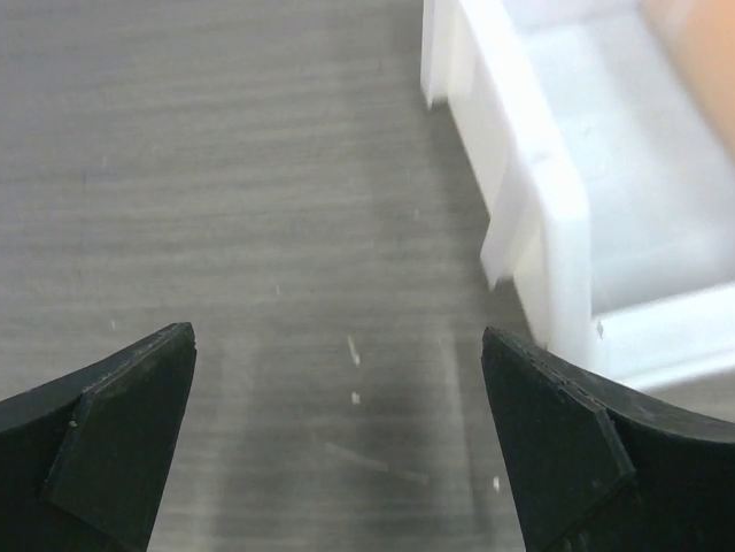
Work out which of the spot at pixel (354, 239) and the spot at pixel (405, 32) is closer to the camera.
spot at pixel (354, 239)
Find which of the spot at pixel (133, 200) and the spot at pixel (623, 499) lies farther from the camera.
spot at pixel (133, 200)
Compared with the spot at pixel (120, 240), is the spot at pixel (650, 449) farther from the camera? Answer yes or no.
No.
